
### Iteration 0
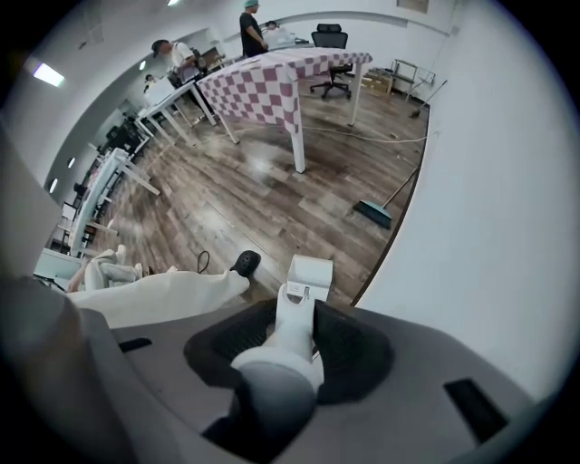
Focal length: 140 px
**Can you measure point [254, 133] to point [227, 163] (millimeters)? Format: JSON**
{"value_mm": 497}

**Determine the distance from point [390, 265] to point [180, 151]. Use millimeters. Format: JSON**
{"value_mm": 2789}

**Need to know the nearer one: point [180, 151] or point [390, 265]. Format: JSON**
{"value": "point [390, 265]"}


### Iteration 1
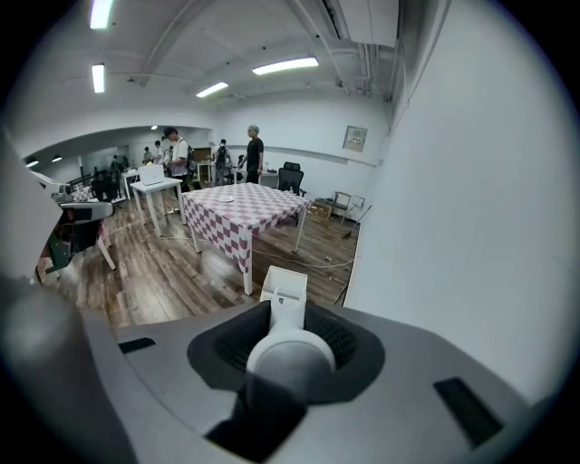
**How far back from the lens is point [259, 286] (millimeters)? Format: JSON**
{"value_mm": 1315}

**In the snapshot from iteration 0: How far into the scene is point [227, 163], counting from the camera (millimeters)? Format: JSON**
{"value_mm": 1226}


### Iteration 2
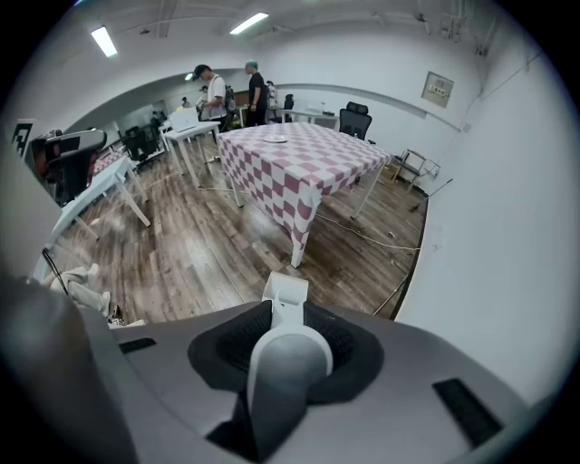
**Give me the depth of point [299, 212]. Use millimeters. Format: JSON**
{"value_mm": 552}

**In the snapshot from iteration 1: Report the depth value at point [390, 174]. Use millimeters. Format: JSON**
{"value_mm": 1276}

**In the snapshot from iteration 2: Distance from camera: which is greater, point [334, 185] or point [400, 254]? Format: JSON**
{"value": "point [400, 254]"}

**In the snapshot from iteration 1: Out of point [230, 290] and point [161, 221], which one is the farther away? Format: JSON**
{"value": "point [161, 221]"}

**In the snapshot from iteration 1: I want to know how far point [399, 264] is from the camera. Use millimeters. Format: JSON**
{"value_mm": 511}

